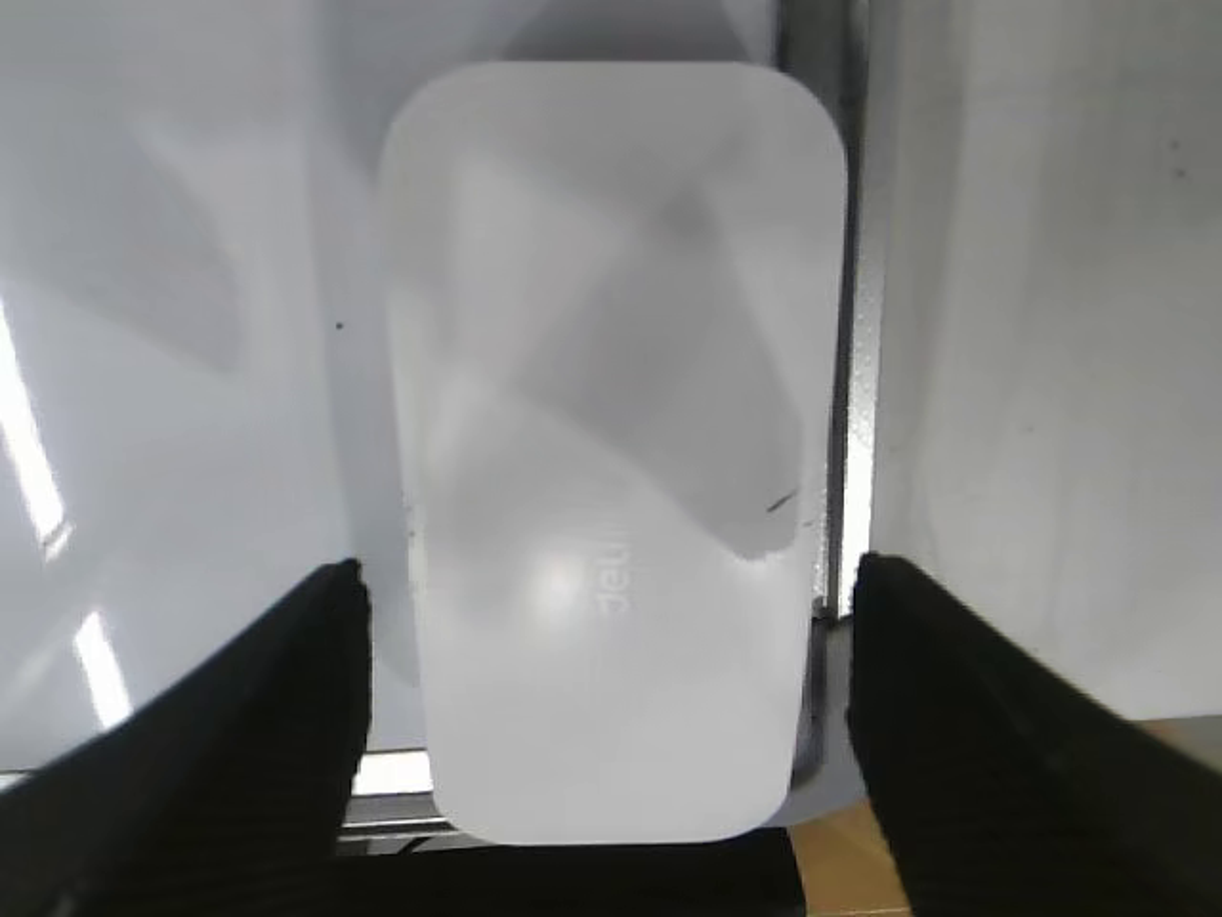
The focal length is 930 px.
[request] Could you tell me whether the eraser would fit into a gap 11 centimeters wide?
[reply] yes
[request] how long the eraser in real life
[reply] 13.3 centimeters
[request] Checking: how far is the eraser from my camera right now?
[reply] 14.5 centimeters
